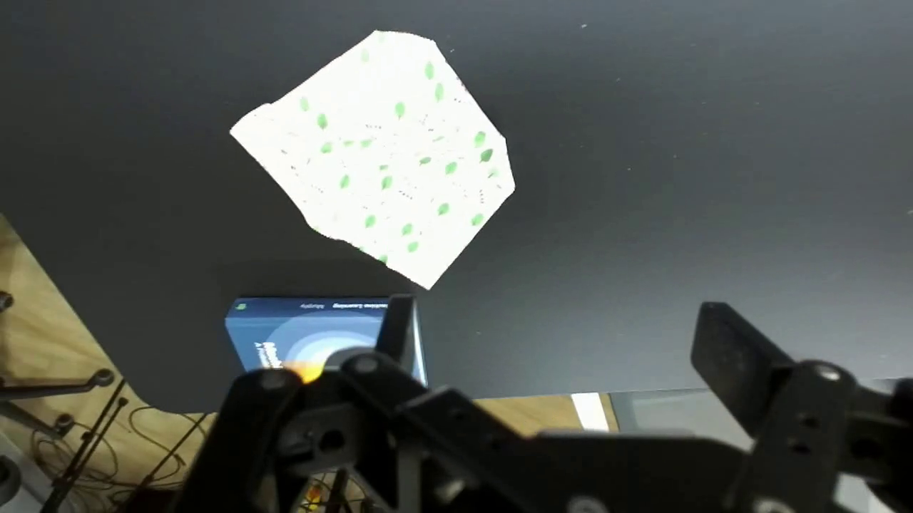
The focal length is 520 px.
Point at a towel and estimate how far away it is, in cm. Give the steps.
Position in the image: (400, 157)
Edge pixels: (318, 71), (467, 244)
Apparent span = sqrt((467 - 318)^2 + (244 - 71)^2) = 228 px
Actual span: about 24.4 cm
Distance from the camera = focal length * actual span / apparent span = 520 * 24.4 / 228 = 55.6 cm
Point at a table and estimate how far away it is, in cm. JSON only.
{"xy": [643, 213], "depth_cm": 57.6}
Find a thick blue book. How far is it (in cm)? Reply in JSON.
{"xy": [286, 323], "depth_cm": 65.2}
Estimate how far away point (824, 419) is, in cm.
9.2
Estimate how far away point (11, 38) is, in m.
0.51
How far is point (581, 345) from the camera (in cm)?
69.6
